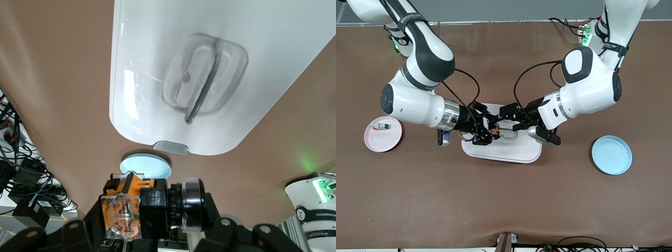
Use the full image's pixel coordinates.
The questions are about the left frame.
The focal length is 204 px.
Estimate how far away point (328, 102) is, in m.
0.478
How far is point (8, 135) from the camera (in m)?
0.603
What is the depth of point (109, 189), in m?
0.134
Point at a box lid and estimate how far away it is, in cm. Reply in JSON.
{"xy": [152, 63], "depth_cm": 25.4}
